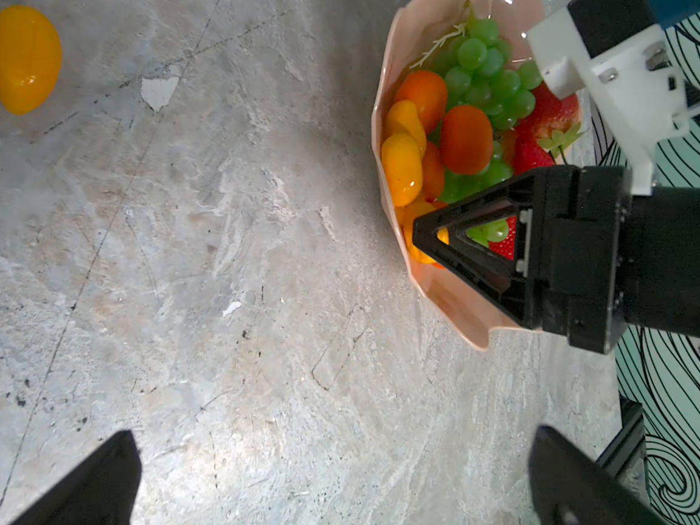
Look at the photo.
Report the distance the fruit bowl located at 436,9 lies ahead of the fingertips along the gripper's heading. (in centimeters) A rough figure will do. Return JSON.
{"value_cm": 24}
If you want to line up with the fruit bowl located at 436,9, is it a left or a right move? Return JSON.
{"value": "right"}
